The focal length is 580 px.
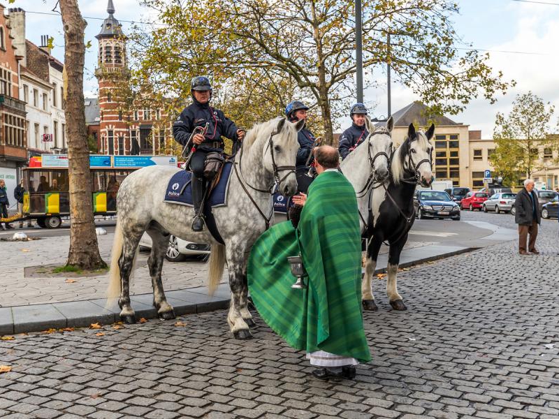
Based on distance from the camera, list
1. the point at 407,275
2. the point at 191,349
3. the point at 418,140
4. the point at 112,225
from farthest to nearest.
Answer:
the point at 112,225 > the point at 407,275 > the point at 418,140 > the point at 191,349

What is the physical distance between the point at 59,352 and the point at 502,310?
5.45m

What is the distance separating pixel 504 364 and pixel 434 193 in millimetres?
30636

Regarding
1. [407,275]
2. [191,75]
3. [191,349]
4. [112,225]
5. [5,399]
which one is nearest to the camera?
[5,399]

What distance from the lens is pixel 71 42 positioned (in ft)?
35.2

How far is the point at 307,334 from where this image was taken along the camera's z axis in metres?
4.66

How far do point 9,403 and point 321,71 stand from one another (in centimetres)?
1574

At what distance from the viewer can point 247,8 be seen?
17981 millimetres

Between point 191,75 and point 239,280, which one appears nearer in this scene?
point 239,280

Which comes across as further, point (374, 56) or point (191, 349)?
point (374, 56)

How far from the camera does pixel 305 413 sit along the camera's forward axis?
403 centimetres

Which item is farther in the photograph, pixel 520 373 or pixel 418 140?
pixel 418 140

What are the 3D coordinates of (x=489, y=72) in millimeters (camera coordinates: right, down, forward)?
(6710, -4391, 18591)

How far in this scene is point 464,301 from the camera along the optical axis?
826 cm

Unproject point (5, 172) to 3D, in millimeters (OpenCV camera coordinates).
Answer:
(-20682, -2775, 43072)

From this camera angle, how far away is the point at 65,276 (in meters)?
10.1

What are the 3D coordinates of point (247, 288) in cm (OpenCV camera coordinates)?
(-39, 93, 682)

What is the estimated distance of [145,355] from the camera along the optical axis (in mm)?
5525

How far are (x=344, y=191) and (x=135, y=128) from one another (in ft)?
248

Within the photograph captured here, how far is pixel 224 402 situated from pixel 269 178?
2703 millimetres

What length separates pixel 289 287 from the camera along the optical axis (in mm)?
5000

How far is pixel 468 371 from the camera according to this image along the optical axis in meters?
4.99

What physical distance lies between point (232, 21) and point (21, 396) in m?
14.7
